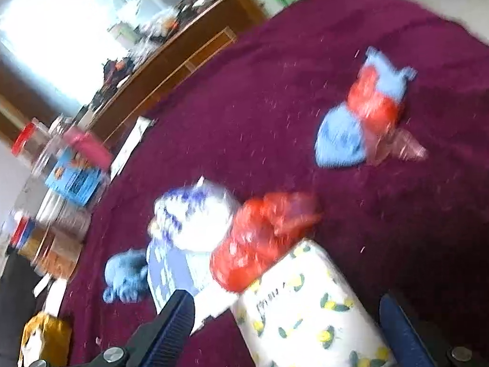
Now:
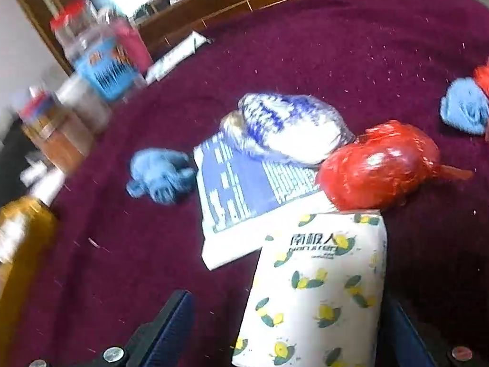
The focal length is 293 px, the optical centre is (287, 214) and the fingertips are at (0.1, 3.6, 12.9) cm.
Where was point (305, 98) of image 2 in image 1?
[201, 189]
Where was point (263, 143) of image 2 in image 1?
[173, 244]
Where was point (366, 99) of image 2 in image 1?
[268, 157]
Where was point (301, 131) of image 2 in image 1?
[197, 224]
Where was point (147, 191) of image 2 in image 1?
[117, 295]
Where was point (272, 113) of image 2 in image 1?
[172, 217]
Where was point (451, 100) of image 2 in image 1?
[322, 140]
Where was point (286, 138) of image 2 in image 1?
[185, 236]
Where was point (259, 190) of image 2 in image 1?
[185, 281]
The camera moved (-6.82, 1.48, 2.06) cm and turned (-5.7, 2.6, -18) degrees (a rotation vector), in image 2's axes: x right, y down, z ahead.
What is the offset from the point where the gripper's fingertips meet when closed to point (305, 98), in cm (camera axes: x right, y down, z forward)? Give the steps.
Match in image 1: (201, 189)
Lens distortion: small
Without the rotation = (201, 189) rotated by (5.7, -2.6, 18) degrees = (202, 131)
Shift in x = 202 − 305 = -103 px
Pixels from centre = 202 − 287 = -85 px
Depth = (focal length × move right − pixels from centre × move ahead) / shift = (293 × (-6.82) − (-85) × 2.06) / (-103) = (-1998.26 − (-175.1)) / (-103) = -1823.16 / (-103) = 17.7 cm
Right of the camera ≈ 1.1 cm
Down from the camera ≈ -7.4 cm
Offset = (right, down, depth) − fingertips = (1.1, -7.4, 17.7) − (0.1, 3.6, 12.9) = (1.0, -11.0, 4.8) cm
If I closed now, would that point be between the fingertips? no
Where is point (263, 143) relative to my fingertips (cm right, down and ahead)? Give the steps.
Match in image 1: (173, 244)
Lens distortion: small
Without the rotation = (173, 244) rotated by (5.7, -2.6, 18) degrees = (158, 176)
Shift in x = 158 − 263 = -105 px
Pixels from centre = 158 − 287 = -129 px
Depth = (focal length × move right − pixels from centre × move ahead) / shift = (293 × (-6.82) − (-129) × 2.06) / (-105) = (-1998.26 − (-265.74)) / (-105) = -1732.52 / (-105) = 16.5 cm
Right of the camera = (x − centre x) × depth / focal length = (263 − 287) × 16.5 / 293 = -1.4 cm
Down from the camera = (y − centre y) × depth / focal length = (143 − 214) × 16.5 / 293 = -4.0 cm
Offset = (right, down, depth) − fingertips = (-1.4, -4.0, 16.5) − (0.1, 3.6, 12.9) = (-1.5, -7.6, 3.6) cm
If I closed now, would that point be between the fingertips? no
